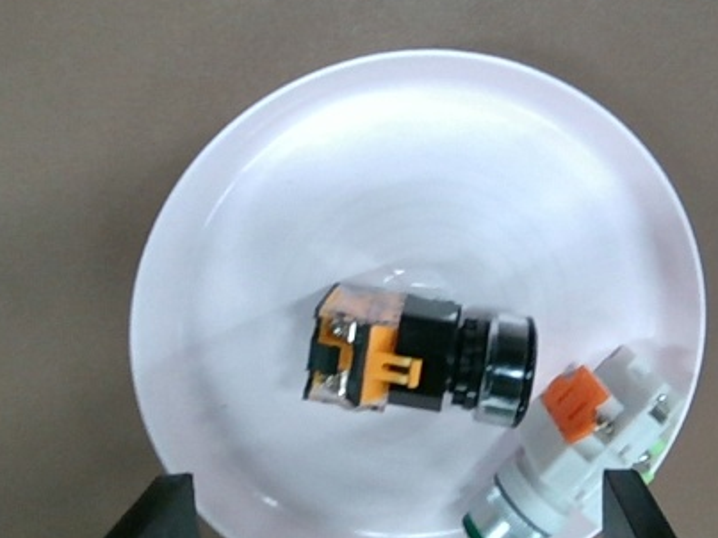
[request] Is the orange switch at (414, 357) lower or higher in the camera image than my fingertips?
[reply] higher
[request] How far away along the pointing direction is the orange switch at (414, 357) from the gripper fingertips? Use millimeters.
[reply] 40 mm
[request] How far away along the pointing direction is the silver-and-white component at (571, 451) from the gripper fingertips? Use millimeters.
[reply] 50 mm
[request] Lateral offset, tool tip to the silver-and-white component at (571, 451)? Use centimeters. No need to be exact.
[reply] 5 cm to the right
